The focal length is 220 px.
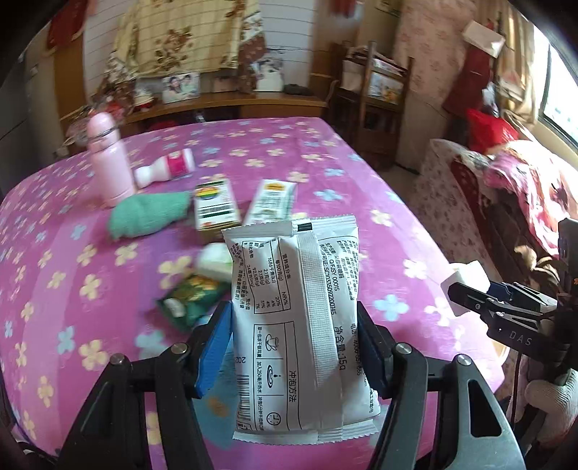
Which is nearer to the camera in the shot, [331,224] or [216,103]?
[331,224]

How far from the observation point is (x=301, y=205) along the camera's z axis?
1.106 ft

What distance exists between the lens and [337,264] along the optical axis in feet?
0.377

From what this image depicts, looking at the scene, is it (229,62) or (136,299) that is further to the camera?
(229,62)

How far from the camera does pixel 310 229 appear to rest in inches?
5.03

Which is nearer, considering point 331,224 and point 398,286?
point 331,224

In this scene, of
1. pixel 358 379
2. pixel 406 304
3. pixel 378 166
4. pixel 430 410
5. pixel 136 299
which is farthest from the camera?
pixel 378 166

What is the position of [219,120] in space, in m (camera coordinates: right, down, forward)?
(-0.461, -0.851, 1.245)

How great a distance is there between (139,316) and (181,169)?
267 millimetres

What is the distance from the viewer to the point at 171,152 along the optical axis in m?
0.450

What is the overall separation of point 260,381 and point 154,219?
250 millimetres

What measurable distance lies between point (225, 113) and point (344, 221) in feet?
4.758

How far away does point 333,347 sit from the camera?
9.3 cm

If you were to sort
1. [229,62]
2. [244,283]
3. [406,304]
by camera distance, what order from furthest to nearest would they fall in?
[229,62], [406,304], [244,283]

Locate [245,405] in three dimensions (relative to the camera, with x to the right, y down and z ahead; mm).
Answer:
(-20, 74, 85)

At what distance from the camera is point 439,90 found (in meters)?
1.008

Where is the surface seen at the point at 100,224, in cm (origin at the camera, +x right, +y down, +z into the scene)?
(-31.5, -4.0, 27.2)

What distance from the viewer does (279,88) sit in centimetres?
131.2

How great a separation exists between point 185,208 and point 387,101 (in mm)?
1518

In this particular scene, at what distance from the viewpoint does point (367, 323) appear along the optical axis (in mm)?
93

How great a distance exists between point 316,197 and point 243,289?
0.901 feet

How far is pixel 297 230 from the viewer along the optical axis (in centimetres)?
12.6

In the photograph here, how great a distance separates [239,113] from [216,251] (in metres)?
1.299
